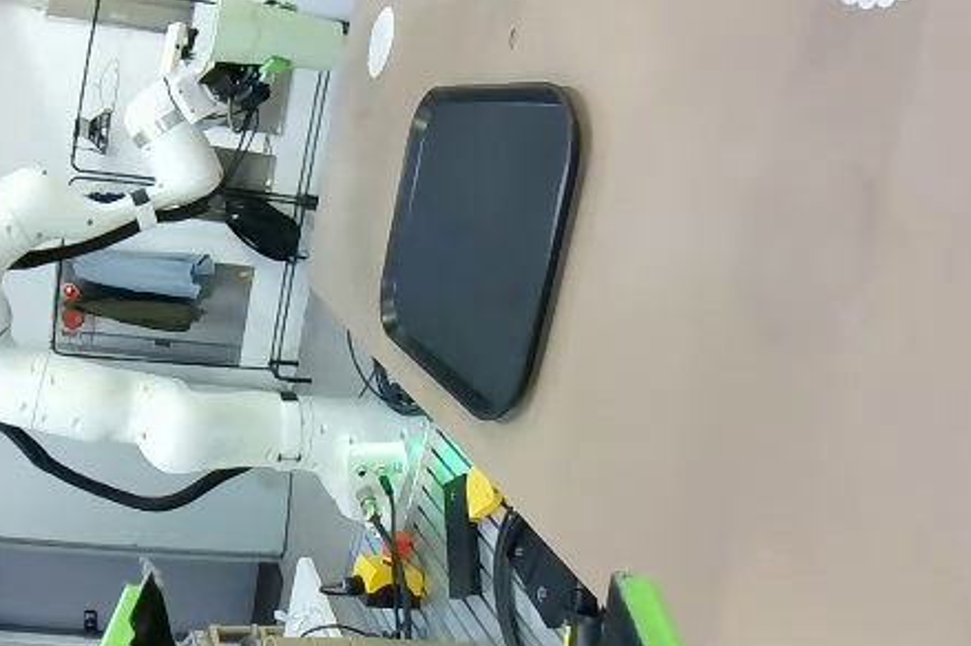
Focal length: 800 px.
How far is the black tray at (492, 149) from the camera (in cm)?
68.5
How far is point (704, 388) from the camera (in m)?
0.408
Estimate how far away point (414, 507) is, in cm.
110.6
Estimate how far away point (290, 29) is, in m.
0.953
